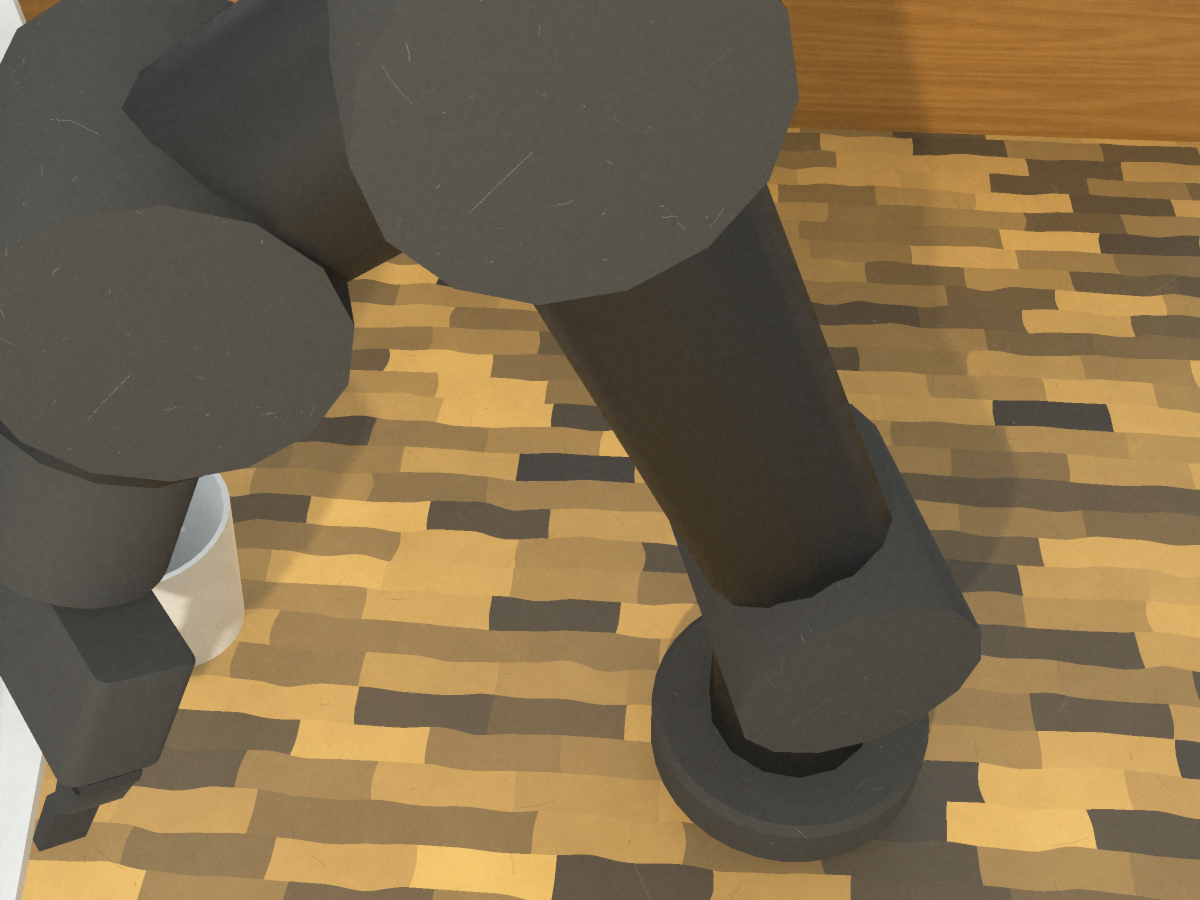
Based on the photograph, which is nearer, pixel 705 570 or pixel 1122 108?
pixel 705 570

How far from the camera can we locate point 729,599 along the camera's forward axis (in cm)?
52.2

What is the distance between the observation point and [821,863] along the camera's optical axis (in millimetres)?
630

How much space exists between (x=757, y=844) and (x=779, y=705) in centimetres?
12.5

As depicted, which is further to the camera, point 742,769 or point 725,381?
point 742,769

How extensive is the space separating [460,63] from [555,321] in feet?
0.402

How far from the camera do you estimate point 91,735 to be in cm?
43.7

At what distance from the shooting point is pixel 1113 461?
2.600 feet

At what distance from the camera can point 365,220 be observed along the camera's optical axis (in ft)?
1.127

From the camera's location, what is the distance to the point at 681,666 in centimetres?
66.3

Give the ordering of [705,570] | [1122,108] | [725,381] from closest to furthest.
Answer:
[725,381], [705,570], [1122,108]

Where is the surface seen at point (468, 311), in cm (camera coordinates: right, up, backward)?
(-8.9, 9.4, -88.9)

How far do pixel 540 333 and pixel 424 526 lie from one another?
0.174m

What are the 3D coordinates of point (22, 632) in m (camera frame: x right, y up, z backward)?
(-0.202, -0.064, -0.457)

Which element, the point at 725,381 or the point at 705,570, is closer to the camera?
the point at 725,381

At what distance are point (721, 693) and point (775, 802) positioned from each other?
0.057 m

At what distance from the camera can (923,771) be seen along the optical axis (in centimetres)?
66.1

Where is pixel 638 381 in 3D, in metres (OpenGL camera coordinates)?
(0.012, 0.021, -0.396)

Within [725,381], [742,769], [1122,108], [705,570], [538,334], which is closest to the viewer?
[725,381]

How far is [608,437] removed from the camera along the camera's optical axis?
812mm

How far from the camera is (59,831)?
48.9cm

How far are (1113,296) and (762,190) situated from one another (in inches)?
23.37

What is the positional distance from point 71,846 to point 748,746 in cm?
33.5
